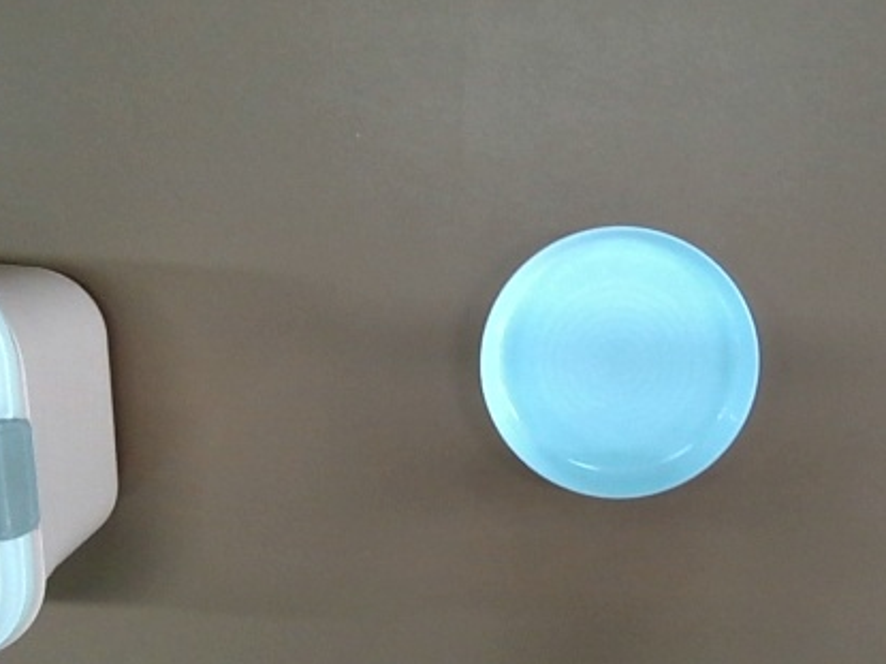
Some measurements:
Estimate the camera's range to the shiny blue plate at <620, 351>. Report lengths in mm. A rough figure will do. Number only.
564
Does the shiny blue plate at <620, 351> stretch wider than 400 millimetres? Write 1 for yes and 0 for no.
0
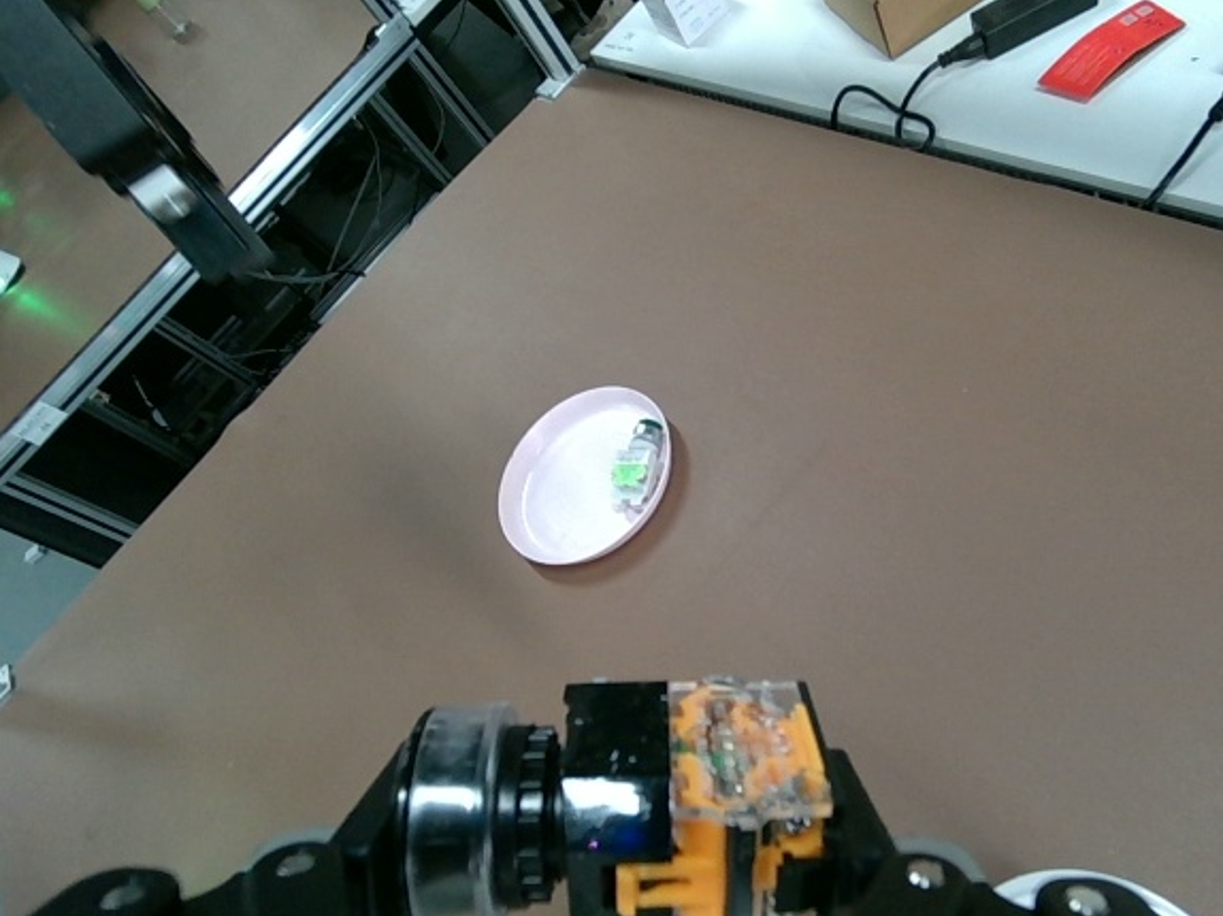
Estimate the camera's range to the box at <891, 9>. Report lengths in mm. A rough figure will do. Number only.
833
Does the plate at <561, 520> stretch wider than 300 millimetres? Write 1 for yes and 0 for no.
0
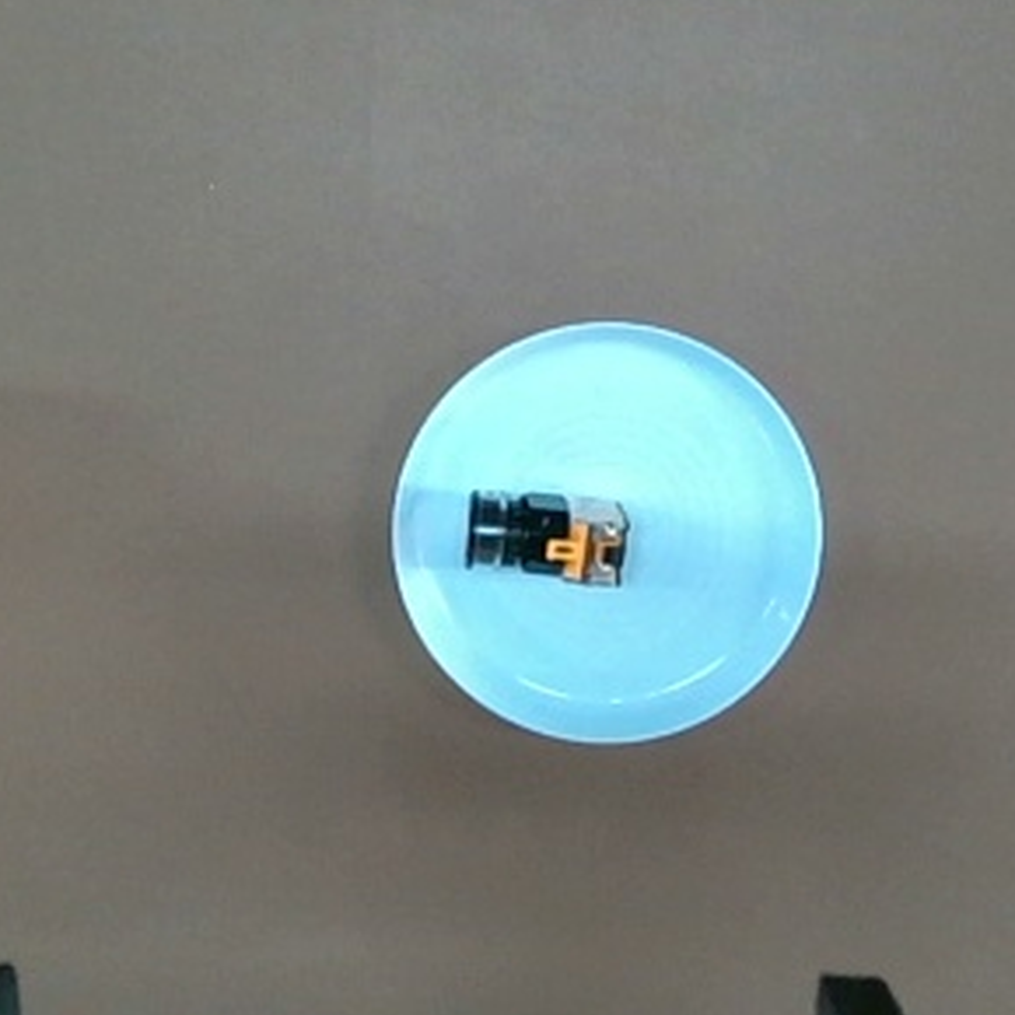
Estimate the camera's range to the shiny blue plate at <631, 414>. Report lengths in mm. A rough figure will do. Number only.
595
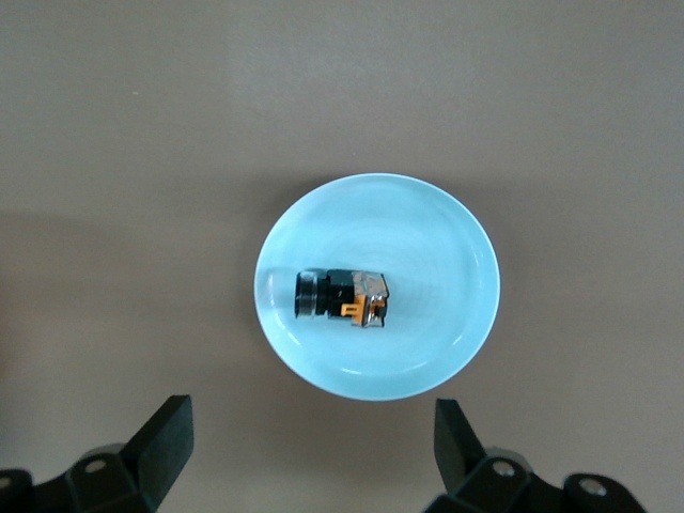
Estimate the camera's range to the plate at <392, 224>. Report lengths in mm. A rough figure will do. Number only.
316
